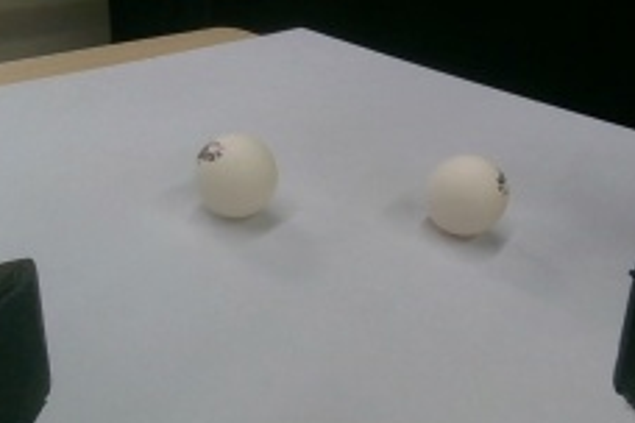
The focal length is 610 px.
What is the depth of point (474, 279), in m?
0.275
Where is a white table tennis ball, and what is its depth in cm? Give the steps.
Position in the image: (235, 160)
Opposite edges: (238, 134), (238, 215)
Size in pixels = 215 - 134 = 81 px
Actual size ≈ 3.7 cm
Depth = focal length × actual size / size in pixels = 610 × 3.7 / 81 = 27.9 cm
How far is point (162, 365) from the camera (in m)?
0.209
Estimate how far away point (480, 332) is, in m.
0.245
